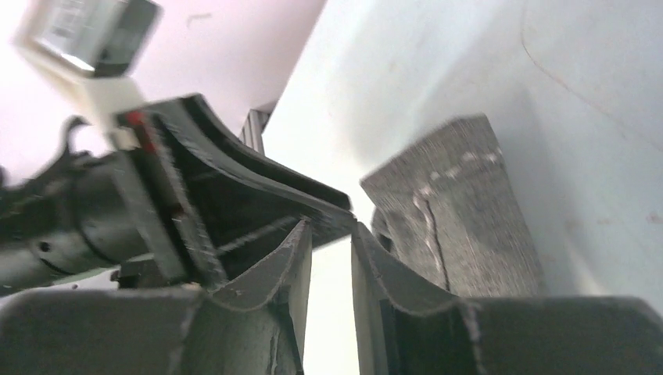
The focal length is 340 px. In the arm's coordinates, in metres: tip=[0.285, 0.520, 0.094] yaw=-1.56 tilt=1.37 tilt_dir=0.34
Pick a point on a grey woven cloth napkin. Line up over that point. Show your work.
Grey woven cloth napkin: pixel (449, 226)
Going straight down, the gripper lands at: (416, 235)
Offset right in the picture ≈ 0.020 m
Offset up in the picture ≈ 0.002 m
Picture right, in the arm's axes = (cos(yaw), sin(yaw)) = (cos(-1.56), sin(-1.56)) = (0.011, -1.000)
Picture up, in the arm's axes = (-sin(yaw), cos(yaw)) = (1.000, 0.011)
Move = offset right × picture right + offset up × picture up = 0.020 × (0.011, -1.000) + 0.002 × (1.000, 0.011) = (0.002, -0.020) m
Target = tip + move = (0.285, 0.520) + (0.002, -0.020) = (0.287, 0.500) m
Length of the move = √(0.002² + (-0.020)²) = 0.02010 m
Lined up before moving (within 0.02 m)? 0.02010 ≥ 0.02, so no
